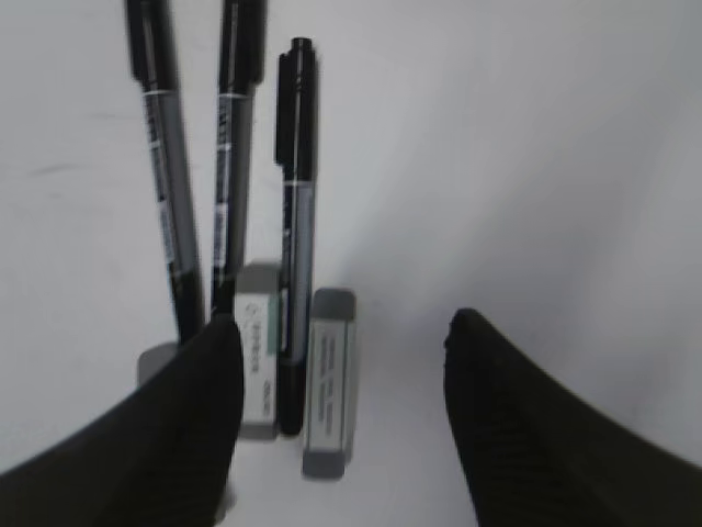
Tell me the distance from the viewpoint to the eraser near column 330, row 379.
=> 18.9 centimetres.
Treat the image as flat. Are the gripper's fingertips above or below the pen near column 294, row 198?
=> Below.
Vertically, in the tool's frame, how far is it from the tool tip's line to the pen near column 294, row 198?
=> 0.9 centimetres up.
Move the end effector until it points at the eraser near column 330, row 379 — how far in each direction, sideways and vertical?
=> 0.5 centimetres to the left, 4.8 centimetres down.
